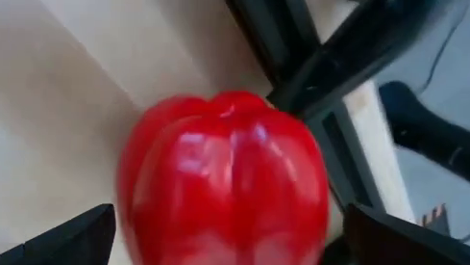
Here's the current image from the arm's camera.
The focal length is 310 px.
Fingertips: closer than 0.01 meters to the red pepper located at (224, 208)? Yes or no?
No.

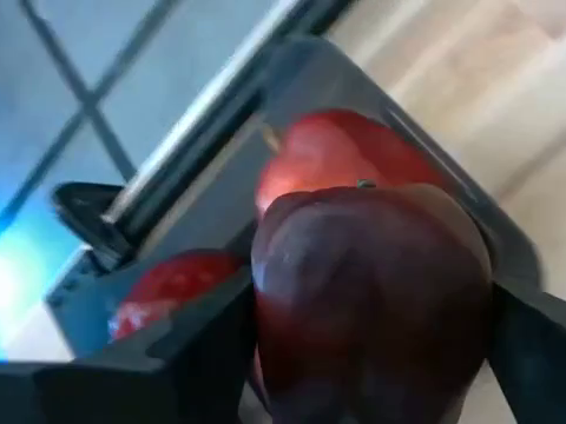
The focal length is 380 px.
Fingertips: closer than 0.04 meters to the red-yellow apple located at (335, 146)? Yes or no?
No.

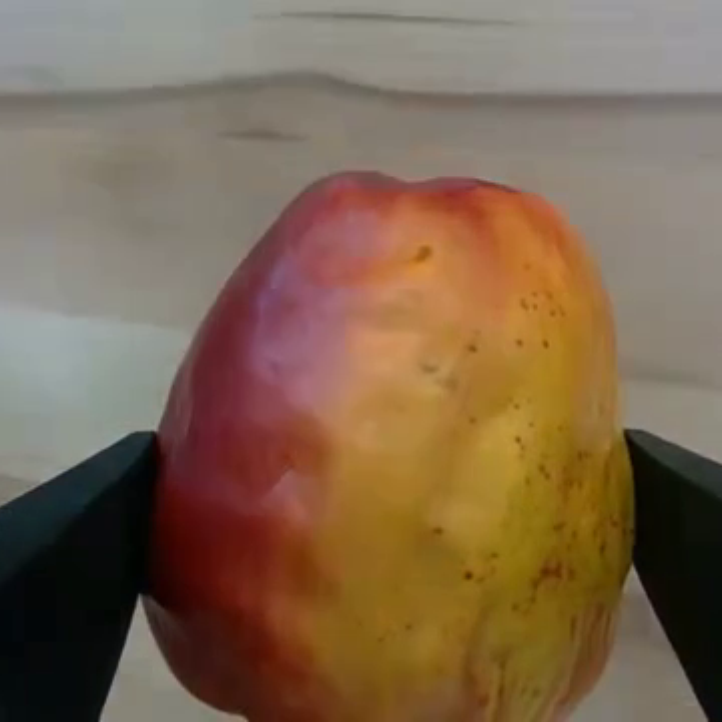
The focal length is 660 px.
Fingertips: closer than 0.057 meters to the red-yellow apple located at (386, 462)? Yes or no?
Yes.

